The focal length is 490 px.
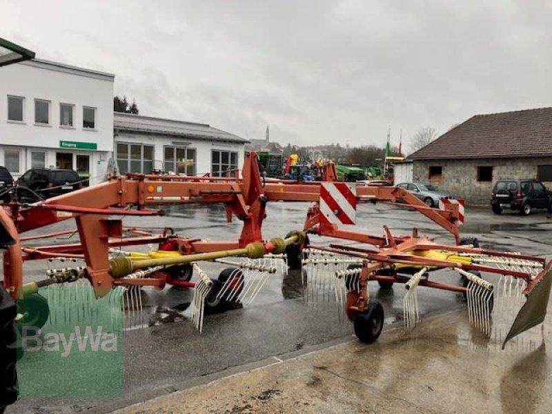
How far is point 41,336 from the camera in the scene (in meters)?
4.97

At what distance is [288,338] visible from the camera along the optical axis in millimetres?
5254

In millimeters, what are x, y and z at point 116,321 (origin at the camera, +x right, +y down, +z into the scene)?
(-1804, 1295, 5559)

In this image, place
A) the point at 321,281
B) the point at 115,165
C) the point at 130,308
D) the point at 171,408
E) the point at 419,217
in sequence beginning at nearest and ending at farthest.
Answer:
1. the point at 171,408
2. the point at 115,165
3. the point at 130,308
4. the point at 321,281
5. the point at 419,217

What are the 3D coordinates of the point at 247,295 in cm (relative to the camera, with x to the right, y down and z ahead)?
(-41, 126, 694)

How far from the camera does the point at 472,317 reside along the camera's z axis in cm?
605

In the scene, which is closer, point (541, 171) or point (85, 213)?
point (85, 213)

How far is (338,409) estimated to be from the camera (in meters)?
3.62

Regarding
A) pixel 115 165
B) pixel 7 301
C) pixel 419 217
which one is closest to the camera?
pixel 7 301

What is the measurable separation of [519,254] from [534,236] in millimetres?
10470

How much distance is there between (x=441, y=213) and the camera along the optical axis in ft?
25.7

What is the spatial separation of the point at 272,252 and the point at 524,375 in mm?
2829

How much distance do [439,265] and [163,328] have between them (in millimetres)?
3268

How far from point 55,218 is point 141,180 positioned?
1.04 m

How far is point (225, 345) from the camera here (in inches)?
196

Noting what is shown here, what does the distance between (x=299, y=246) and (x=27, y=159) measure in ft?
73.1

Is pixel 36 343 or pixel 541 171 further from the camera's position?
pixel 541 171

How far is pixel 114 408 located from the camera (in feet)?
11.8

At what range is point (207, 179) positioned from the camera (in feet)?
19.8

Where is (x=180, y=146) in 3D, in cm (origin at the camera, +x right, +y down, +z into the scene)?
(-604, -381, 3095)

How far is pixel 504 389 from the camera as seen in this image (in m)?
4.08

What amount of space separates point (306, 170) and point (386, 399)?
109 ft

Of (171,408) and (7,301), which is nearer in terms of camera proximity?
(7,301)
